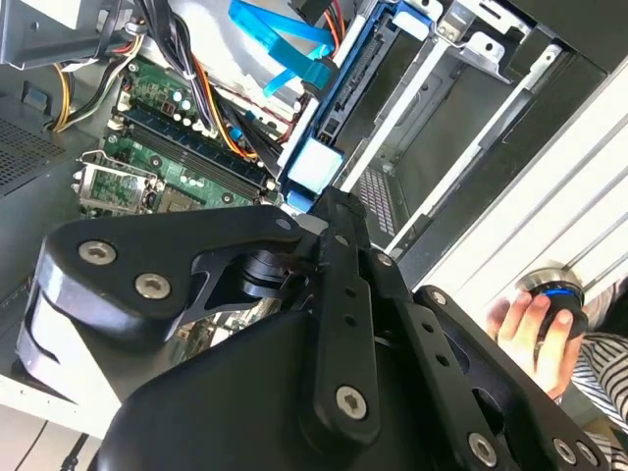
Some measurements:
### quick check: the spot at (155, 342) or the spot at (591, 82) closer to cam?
the spot at (155, 342)

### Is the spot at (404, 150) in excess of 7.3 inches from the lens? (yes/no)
yes

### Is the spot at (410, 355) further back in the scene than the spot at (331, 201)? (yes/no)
no

